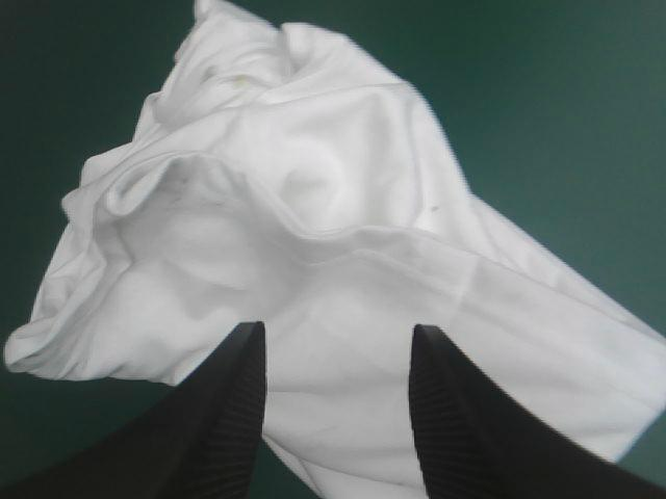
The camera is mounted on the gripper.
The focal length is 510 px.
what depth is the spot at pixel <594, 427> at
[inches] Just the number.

8.1

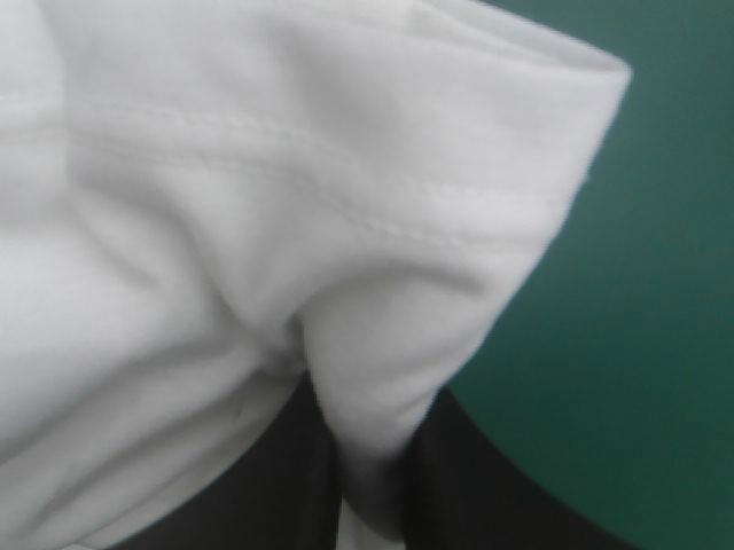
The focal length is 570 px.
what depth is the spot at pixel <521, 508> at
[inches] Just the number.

2.7

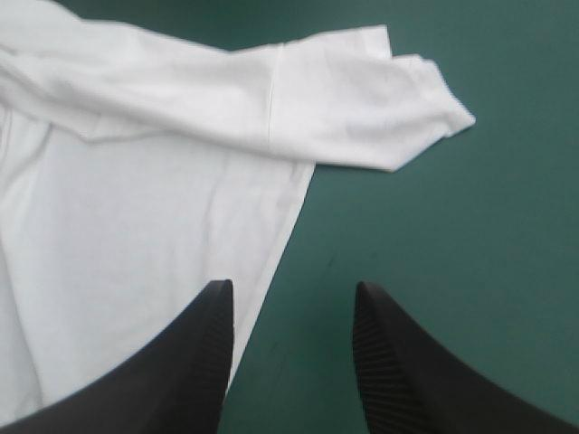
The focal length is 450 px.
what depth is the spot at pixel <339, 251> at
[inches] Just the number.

15.1

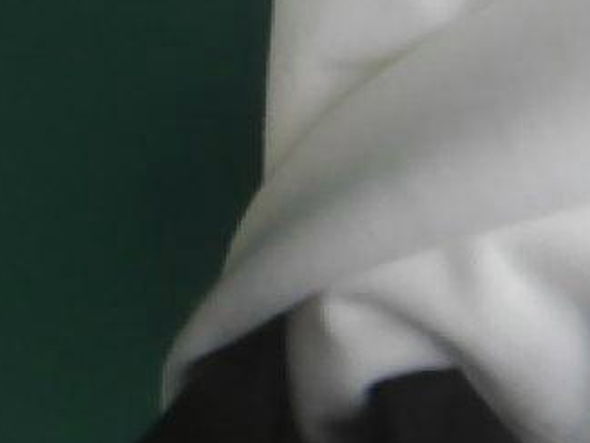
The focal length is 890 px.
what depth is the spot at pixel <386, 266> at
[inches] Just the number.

3.6

